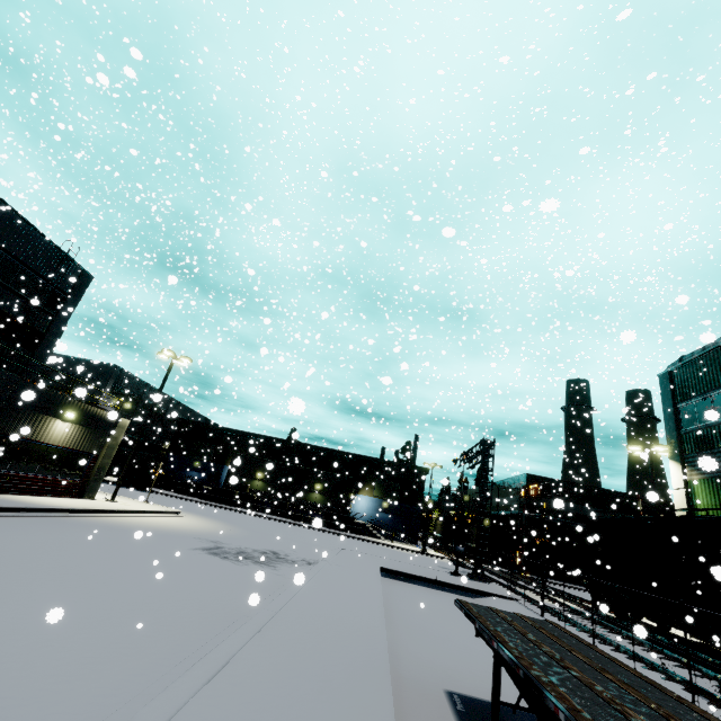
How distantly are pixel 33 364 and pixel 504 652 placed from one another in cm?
3166

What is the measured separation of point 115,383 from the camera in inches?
2109

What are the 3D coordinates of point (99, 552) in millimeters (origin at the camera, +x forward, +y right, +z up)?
(11047, -7992, -5886)

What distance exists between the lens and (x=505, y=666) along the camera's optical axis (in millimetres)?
5734

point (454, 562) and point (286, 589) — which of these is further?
point (454, 562)

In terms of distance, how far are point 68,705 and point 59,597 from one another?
397 cm

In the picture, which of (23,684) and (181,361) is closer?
(23,684)

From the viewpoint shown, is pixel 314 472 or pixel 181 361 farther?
pixel 314 472

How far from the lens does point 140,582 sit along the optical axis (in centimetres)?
903

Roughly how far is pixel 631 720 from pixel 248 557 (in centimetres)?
1513

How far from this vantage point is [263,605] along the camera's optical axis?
29.9ft

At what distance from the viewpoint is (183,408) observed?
71875 mm

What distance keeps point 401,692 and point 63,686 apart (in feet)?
17.9

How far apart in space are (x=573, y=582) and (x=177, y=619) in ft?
153

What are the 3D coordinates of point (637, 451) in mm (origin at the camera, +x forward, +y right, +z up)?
(23781, 18245, -5982)

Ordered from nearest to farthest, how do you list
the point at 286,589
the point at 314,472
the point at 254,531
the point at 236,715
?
the point at 236,715 → the point at 286,589 → the point at 254,531 → the point at 314,472

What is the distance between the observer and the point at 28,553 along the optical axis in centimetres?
941

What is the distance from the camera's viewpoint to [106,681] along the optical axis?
4.75 metres

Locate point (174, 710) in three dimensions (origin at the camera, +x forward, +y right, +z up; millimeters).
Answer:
(3982, -2060, -3864)

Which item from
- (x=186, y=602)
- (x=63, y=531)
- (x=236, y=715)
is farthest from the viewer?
(x=63, y=531)

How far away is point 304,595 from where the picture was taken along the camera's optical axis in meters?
10.2

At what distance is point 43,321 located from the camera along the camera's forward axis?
25109mm

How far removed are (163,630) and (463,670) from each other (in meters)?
6.77
